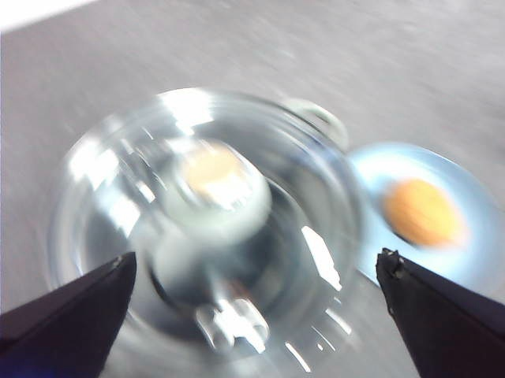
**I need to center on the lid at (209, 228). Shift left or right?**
left

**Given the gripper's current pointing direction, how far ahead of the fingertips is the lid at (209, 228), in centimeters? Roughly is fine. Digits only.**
10

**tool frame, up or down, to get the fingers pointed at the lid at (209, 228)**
down

